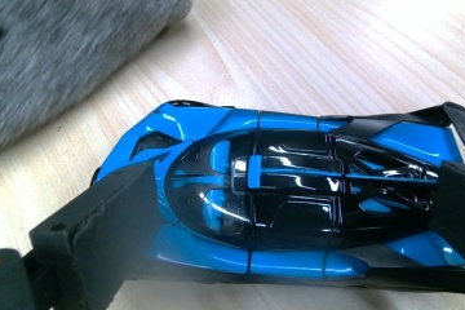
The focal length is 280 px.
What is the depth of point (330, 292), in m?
0.107
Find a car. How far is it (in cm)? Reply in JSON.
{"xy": [296, 193], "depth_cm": 8.9}
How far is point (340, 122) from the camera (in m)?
0.110
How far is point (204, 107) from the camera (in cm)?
11.1
